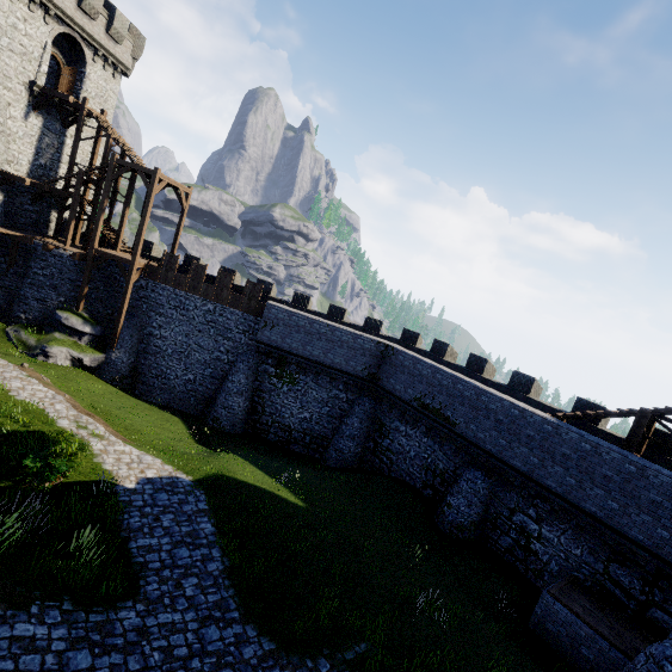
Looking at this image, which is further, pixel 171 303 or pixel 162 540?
pixel 171 303

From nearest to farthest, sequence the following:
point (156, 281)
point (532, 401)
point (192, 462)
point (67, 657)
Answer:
point (67, 657) → point (192, 462) → point (532, 401) → point (156, 281)

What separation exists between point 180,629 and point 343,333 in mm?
16989

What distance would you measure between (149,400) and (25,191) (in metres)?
16.7

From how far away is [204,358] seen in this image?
2608cm

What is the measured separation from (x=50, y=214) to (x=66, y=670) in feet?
104

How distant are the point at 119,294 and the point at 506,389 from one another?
84.2 ft

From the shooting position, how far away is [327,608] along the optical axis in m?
10.9

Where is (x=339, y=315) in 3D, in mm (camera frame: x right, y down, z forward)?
(307, -1458, 28326)

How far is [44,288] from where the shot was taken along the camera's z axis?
25.7 m

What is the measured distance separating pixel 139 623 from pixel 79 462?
6844 millimetres

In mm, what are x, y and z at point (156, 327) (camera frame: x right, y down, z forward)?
(-12159, -525, 26394)

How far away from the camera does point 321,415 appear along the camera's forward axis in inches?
992

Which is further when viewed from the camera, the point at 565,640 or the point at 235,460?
the point at 235,460

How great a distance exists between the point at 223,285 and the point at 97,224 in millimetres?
8803

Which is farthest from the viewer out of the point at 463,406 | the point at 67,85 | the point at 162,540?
the point at 67,85

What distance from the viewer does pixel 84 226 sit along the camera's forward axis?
30687mm

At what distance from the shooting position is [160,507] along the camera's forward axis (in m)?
13.1

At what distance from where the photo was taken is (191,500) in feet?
45.7

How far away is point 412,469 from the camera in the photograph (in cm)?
2113

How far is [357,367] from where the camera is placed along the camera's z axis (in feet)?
78.8

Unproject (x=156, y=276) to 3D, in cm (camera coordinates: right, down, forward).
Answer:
(-1193, -395, 2596)

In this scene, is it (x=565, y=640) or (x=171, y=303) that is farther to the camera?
(x=171, y=303)
